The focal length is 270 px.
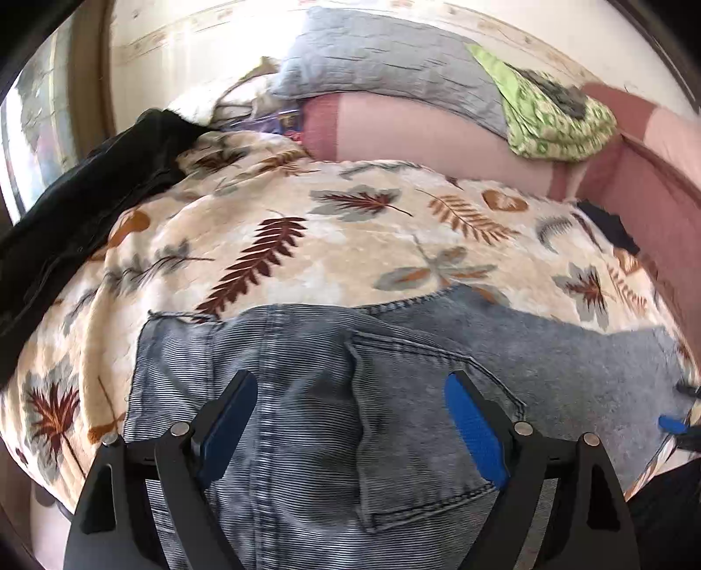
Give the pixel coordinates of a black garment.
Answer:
[88,197]

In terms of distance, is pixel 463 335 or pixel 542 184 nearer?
pixel 463 335

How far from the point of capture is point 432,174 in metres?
0.520

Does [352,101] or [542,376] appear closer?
[542,376]

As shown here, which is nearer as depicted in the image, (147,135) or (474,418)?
(474,418)

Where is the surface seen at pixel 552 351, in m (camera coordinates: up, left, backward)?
(-0.043, -0.175, -0.180)

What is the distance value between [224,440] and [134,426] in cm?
10.2

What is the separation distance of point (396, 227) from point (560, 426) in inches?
11.41

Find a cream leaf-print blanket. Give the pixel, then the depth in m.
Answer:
[328,245], 0.297 m

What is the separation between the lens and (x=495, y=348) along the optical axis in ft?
0.626

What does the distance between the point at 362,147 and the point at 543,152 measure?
467mm

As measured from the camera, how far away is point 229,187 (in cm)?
34.4

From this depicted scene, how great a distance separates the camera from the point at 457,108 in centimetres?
49.3

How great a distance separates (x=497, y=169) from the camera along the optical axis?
566 millimetres

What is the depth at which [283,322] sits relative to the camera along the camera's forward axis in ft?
0.534

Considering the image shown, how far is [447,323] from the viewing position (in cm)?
20.8

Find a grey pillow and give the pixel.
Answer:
(394, 65)

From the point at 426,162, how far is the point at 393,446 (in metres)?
0.638

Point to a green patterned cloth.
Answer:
(557, 119)

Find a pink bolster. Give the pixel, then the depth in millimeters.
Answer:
(415,135), 543 millimeters

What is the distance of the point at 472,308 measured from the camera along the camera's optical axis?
8.57 inches

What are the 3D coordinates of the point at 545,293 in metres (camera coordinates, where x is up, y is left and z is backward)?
(0.010, -0.249, -0.275)
